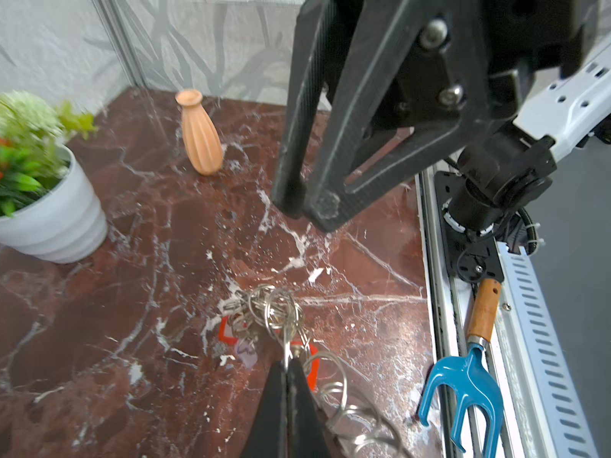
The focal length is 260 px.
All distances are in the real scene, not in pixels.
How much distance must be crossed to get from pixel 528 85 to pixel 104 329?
0.425 meters

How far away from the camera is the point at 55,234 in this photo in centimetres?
29.7

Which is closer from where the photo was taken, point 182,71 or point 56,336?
point 56,336

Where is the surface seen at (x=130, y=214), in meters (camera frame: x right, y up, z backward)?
(-0.292, 0.022, -0.406)

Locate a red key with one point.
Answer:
(227,328)

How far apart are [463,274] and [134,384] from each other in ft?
1.403

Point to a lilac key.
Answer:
(247, 351)

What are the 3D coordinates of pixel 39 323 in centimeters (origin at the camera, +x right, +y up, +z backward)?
(-33.9, -11.2, -30.2)

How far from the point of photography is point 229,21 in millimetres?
552

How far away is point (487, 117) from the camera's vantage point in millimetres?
99

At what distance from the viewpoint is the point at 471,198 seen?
36.8 cm

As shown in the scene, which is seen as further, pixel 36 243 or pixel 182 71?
pixel 182 71

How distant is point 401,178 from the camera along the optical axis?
0.321 ft

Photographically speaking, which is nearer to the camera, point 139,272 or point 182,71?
point 139,272

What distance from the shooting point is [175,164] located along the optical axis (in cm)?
47.9

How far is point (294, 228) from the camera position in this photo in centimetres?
40.9

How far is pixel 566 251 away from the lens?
410 millimetres

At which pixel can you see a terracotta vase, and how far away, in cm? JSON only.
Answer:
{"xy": [199, 133], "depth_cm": 40.1}

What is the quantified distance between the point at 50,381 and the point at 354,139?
0.402 m

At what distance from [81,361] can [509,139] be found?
1.812 ft
